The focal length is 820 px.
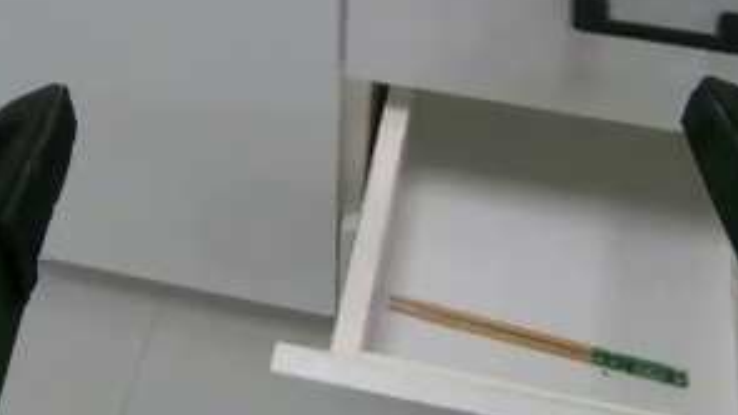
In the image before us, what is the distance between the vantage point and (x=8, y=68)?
54.5 cm

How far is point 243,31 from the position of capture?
0.488m

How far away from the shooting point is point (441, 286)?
0.738 m

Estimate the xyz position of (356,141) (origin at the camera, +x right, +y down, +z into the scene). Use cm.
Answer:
(-1.0, -4.7, 57.2)

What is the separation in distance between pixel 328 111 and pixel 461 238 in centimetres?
26.2

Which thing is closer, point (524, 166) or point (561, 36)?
point (561, 36)

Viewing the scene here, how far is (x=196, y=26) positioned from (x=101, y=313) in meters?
0.698

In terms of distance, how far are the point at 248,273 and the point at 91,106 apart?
23.6 centimetres

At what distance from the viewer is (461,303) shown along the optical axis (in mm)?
731

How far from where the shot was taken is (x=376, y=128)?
2.120ft

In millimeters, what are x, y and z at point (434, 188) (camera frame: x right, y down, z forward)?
(61, -19, 786)

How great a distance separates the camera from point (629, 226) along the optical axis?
777mm

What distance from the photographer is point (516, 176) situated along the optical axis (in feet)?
2.621

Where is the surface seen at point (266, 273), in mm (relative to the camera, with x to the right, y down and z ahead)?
(-95, 60, 740)

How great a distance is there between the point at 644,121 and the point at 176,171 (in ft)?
1.114

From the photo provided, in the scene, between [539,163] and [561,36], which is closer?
[561,36]

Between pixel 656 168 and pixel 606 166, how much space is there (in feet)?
0.161

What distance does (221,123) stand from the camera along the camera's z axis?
56.8 cm

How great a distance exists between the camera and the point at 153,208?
0.673m

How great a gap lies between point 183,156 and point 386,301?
23.2 cm
